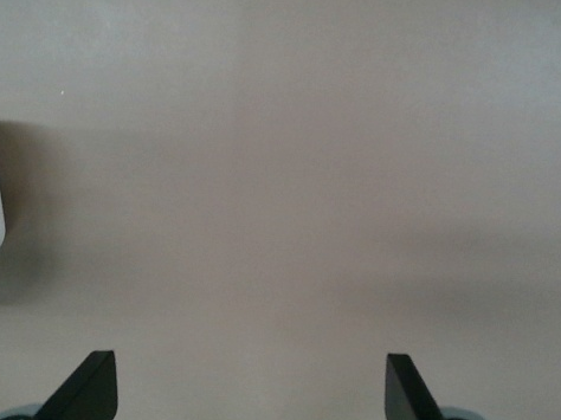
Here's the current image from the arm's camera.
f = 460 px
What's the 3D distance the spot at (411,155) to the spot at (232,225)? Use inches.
9.9

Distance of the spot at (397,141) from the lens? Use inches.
23.0

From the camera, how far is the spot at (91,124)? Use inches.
23.3

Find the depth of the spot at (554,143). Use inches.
22.7

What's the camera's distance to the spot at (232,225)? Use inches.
24.3

